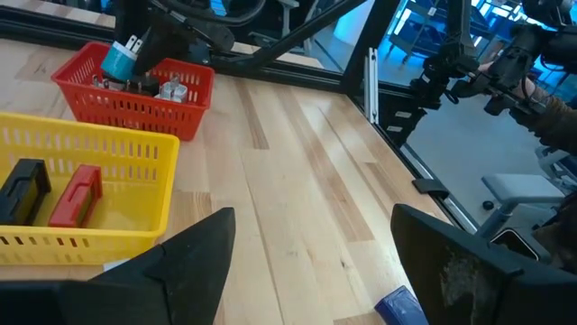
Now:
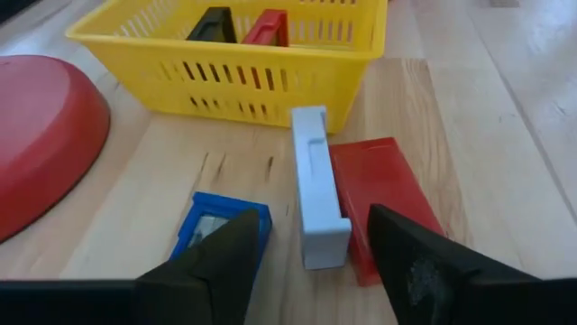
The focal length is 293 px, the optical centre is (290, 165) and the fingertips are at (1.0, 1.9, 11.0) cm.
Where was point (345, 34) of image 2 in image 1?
[151, 176]
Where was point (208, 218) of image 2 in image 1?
out of view
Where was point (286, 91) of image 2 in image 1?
[99, 247]
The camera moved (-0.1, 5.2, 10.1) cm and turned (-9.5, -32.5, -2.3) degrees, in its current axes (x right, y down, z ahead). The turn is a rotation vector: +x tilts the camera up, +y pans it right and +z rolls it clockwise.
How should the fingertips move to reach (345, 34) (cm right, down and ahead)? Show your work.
In image 1: (151, 176)
Lens distortion: small
Corrected for the turn = (151, 176) rotated by (9.5, 32.5, 2.3) degrees = (327, 125)
Parallax in y = 125 − 34 = 91 px
Pixels from centre = 125 − 165 = -40 px
Depth = (focal length × move down − pixels from centre × move ahead) ÷ parallax = (293 × 5.2 − (-40) × 10.1) ÷ 91 = (1523.6 − (-404)) ÷ 91 = 1927.6 ÷ 91 = 21.2 cm
Right of the camera = (x − centre x) × depth ÷ focal length = (345 − 290) × 21.2 ÷ 293 = 4.0 cm
Down from the camera = (y − centre y) × depth ÷ focal length = (34 − 165) × 21.2 ÷ 293 = -9.5 cm
Offset = (right, down, depth) − fingertips = (4.0, -9.5, 21.2) − (1.0, 1.9, 11.0) = (3.0, -11.4, 10.2) cm
If I closed now, would that point be between the fingertips? no
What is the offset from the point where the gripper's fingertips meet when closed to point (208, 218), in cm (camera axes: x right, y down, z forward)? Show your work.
In image 1: out of view, so can't triangulate
Estimated depth ≈ 12.3 cm
Right of the camera = (x − centre x) × depth ÷ focal length = (208 − 290) × 12.3 ÷ 293 = -3.4 cm
Down from the camera = (y − centre y) × depth ÷ focal length = (218 − 165) × 12.3 ÷ 293 = 2.2 cm
Offset = (right, down, depth) − fingertips = (-3.4, 2.2, 12.3) − (1.0, 1.9, 11.0) = (-4.4, 0.3, 1.3) cm
If I closed now, would that point be between the fingertips? maybe
